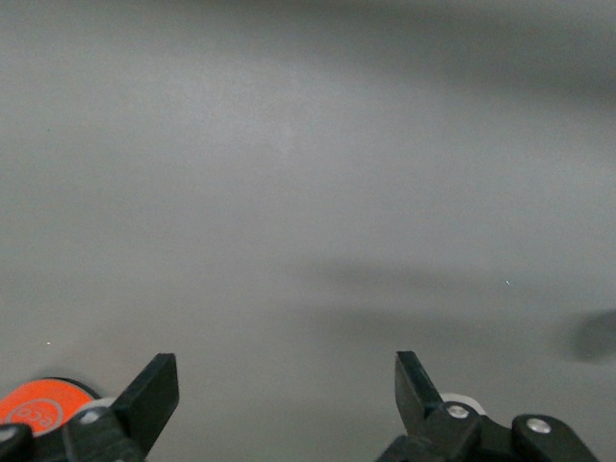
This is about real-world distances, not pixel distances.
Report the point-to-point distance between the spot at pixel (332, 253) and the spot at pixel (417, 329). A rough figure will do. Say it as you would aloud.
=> Seventeen centimetres
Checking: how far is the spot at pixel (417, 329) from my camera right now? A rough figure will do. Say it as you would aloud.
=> Fifty-seven centimetres
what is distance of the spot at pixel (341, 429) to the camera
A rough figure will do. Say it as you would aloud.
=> Sixty centimetres
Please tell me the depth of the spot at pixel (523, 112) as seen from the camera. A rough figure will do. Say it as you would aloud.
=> Fifty-one centimetres
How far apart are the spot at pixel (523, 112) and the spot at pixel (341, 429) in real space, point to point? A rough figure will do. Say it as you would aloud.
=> Fifty-five centimetres
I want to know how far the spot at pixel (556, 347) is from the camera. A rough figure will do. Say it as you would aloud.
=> Fifty-six centimetres
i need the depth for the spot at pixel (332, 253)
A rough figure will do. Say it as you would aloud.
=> Fifty-five centimetres
